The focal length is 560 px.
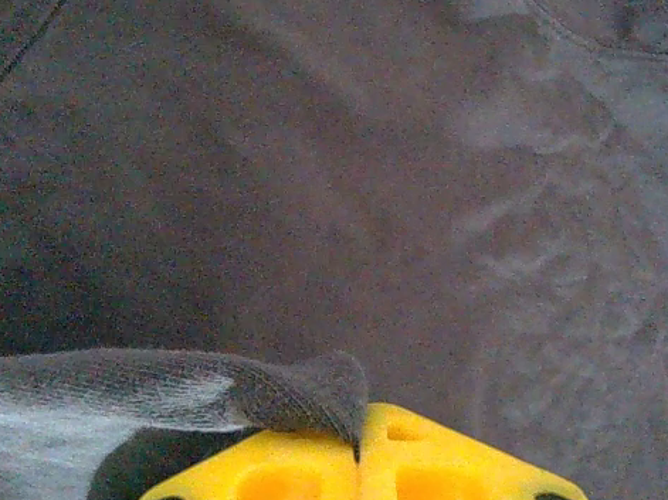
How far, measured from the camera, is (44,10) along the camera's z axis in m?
0.20

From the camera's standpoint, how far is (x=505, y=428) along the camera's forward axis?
295 mm

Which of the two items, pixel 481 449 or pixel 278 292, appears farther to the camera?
pixel 278 292

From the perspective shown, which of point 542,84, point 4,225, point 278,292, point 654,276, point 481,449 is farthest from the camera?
point 654,276

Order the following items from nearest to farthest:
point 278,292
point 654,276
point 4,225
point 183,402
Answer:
1. point 183,402
2. point 4,225
3. point 278,292
4. point 654,276

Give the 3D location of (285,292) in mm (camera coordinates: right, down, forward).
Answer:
(-20, 18, 240)

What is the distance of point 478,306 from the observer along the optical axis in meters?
0.28

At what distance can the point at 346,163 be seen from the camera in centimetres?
24.5

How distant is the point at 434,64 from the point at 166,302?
0.16 metres

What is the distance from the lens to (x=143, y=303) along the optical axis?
0.713ft

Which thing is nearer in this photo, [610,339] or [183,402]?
[183,402]

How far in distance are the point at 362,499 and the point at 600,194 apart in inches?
11.52

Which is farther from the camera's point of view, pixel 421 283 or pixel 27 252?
pixel 421 283

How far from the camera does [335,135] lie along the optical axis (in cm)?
24.2

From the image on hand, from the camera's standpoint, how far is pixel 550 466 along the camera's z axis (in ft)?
1.02

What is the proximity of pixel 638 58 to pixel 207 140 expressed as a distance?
0.26 metres

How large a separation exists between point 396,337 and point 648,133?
7.94 inches

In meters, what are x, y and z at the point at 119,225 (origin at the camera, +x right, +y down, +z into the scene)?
(-0.080, -0.009, 0.212)

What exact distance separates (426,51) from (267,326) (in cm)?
14.6

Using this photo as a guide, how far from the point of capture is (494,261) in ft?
0.93

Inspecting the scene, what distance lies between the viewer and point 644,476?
344mm

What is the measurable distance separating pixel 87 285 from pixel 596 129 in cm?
26.9

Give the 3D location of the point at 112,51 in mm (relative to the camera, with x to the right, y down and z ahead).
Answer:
(-82, -74, 205)
